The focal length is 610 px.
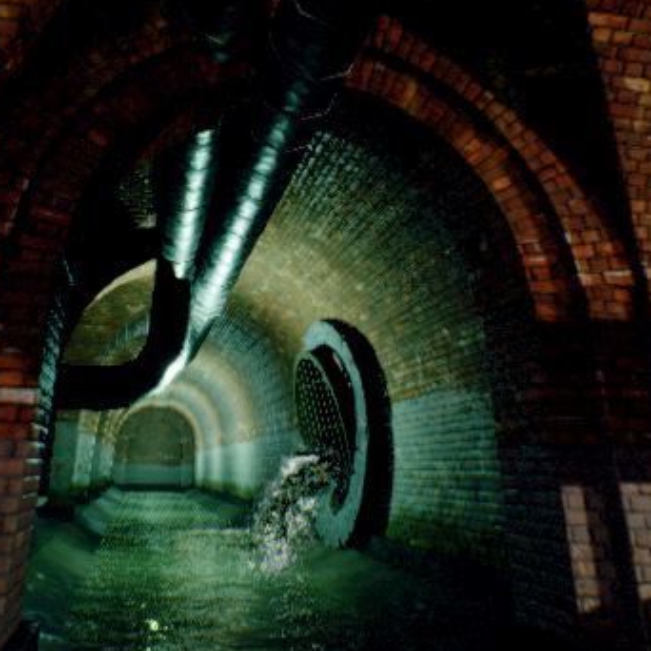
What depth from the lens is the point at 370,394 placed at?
8.78 m

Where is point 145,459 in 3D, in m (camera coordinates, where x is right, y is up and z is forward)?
(-10.73, -7.78, 36.65)

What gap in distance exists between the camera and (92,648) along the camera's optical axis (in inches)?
197

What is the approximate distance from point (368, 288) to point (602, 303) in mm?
4289

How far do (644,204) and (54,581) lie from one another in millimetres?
6697

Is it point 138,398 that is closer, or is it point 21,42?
point 21,42

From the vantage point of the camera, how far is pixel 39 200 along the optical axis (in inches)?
140

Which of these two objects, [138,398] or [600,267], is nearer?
[600,267]

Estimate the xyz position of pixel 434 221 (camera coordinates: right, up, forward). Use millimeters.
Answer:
(1127, 1107, 6452)

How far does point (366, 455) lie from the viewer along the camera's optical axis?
8.62 m

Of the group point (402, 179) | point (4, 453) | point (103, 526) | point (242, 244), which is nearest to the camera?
point (4, 453)

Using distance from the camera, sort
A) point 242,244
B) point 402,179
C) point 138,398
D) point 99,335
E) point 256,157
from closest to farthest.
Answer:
1. point 256,157
2. point 402,179
3. point 242,244
4. point 138,398
5. point 99,335

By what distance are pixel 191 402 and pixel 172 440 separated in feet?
27.8

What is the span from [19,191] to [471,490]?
5.13 meters

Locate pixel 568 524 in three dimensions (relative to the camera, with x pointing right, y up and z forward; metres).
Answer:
(1.45, -1.17, 4.16)

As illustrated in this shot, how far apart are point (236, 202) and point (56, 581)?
15.0ft

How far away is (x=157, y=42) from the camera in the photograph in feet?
12.7

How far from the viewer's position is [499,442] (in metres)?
4.83

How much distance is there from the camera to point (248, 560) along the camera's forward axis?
34.3ft

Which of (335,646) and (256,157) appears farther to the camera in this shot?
(335,646)

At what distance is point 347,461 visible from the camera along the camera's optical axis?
944cm

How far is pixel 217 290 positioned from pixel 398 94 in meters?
4.82

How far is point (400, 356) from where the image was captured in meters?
8.19
